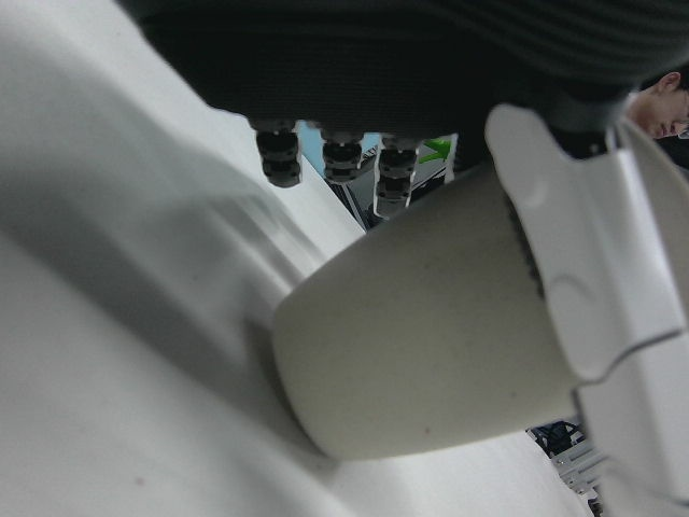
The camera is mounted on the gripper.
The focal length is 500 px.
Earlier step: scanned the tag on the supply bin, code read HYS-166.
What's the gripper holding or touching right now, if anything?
It seems to be holding a pale, off-white cup.
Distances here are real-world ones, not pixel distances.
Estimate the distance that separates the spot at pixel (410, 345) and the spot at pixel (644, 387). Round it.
around 0.05 metres
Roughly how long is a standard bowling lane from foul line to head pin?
About 18 metres (60 feet)
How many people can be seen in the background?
Just one
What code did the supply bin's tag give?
The supply bin's tag read HYS-166.
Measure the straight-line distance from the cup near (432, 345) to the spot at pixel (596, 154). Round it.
around 0.05 metres
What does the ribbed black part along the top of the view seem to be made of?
Black rubber or plastic
